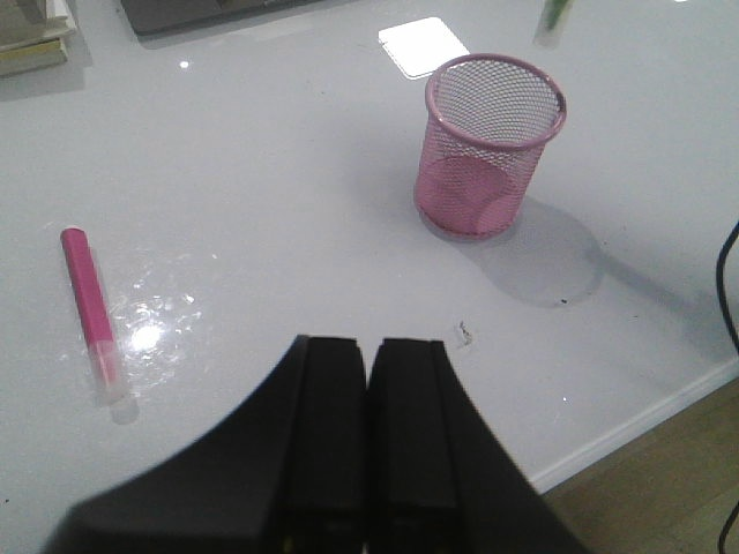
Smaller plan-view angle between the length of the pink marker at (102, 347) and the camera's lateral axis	66 deg
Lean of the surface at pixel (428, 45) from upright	90 deg
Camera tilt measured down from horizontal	58 deg
